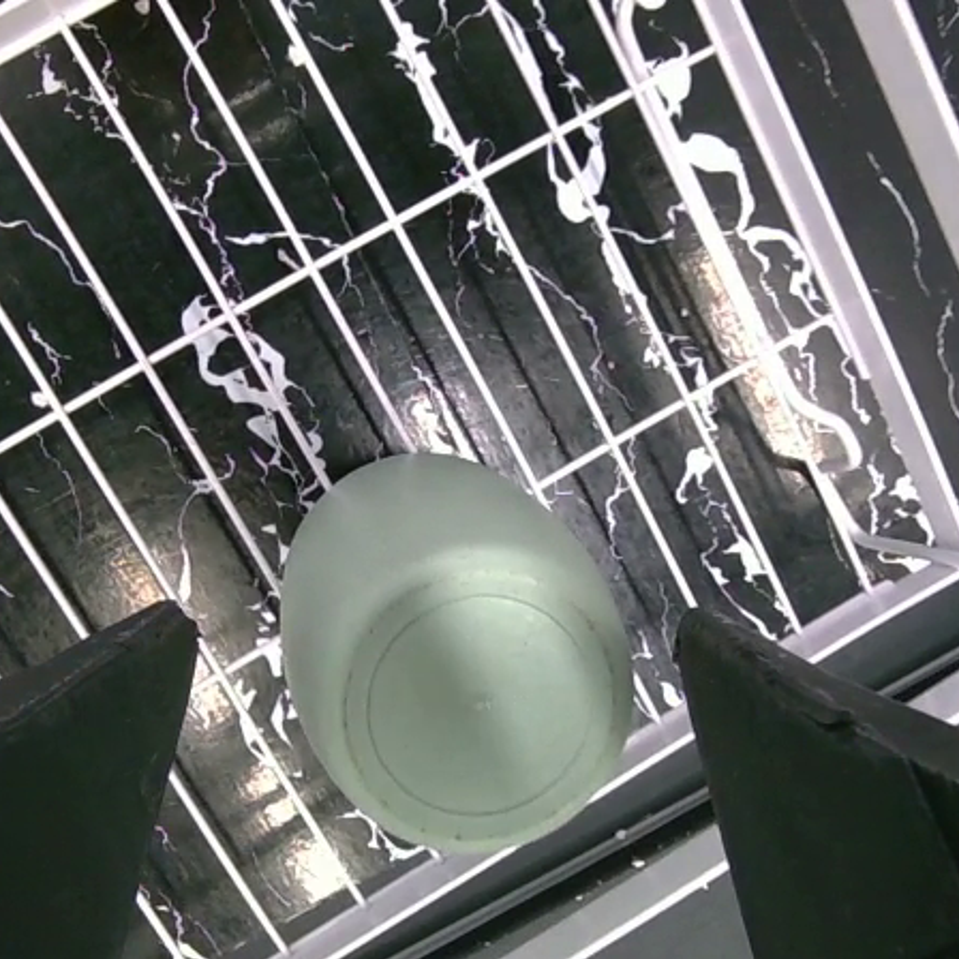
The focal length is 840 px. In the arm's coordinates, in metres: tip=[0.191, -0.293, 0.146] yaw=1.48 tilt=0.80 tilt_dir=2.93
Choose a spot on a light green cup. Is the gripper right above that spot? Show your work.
Light green cup: pixel (459, 664)
Spot straight below the gripper: (439, 629)
Offset right in the picture ≈ 0.000 m
Offset up in the picture ≈ -0.002 m
Picture right, in the arm's axes = (cos(yaw), sin(yaw)) = (cos(1.48), sin(1.48)) = (0.091, 0.996)
Picture up, in the arm's axes = (-sin(yaw), cos(yaw)) = (-0.996, 0.091)
Move = offset right × picture right + offset up × picture up = 0.000 × (0.091, 0.996) + (-0.002) × (-0.996, 0.091) = (0.002, 0.000) m
Goal = tip + move = (0.191, -0.293) + (0.002, 0.000) = (0.193, -0.293) m
Length of the move = √(0.002² + 0.000²) = 0.002 m
Lined up (within 0.02 m)? 0.002 < 0.02, so yes
